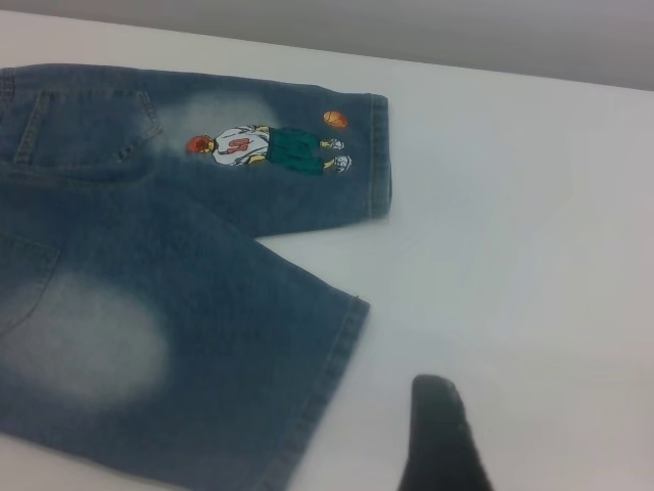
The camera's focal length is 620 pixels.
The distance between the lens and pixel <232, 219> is fifty-six centimetres.
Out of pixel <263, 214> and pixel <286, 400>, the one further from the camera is pixel <263, 214>.
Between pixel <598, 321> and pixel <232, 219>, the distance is thirty-two centimetres.
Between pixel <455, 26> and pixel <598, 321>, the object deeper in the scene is pixel <455, 26>.
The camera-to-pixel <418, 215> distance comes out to fifty-seven centimetres.
